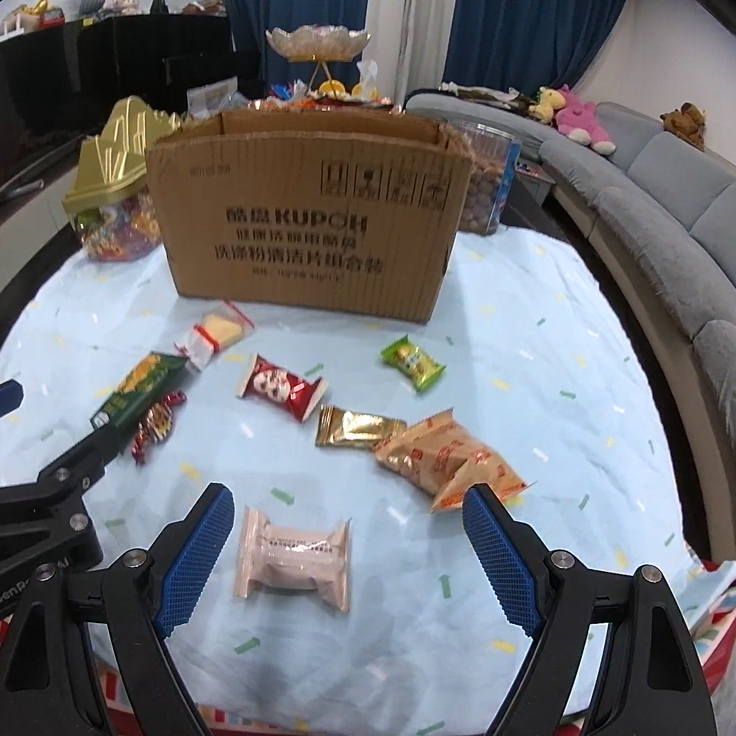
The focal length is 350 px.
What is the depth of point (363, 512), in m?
0.197
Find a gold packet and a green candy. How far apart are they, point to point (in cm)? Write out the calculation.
Gold packet: at (358, 428), depth ≈ 22.3 cm
Green candy: at (414, 363), depth ≈ 25.1 cm
Offset in the image plane ≈ 6.1 cm
Depth offset = 25.1 - 22.3 = 2.8 cm
Straight-line distance = sqrt(offset in the image plane^2 + depth offset^2) = sqrt(6.1^2 + 2.8^2) = 6.7 cm
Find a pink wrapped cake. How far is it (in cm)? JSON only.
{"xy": [295, 552], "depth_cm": 15.6}
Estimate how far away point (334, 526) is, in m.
0.191
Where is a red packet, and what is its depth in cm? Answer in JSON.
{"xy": [284, 391], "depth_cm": 22.4}
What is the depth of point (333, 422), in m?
0.226
